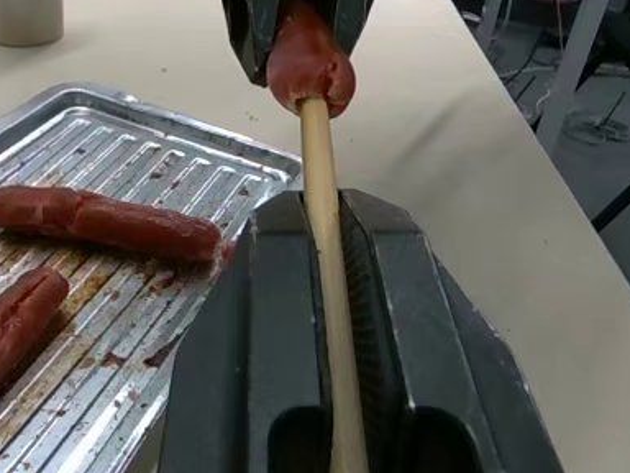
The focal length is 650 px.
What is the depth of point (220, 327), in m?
0.067
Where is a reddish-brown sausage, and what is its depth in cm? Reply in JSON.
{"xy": [309, 64], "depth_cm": 12.5}
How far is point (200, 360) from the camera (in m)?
0.064
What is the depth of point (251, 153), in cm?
31.7
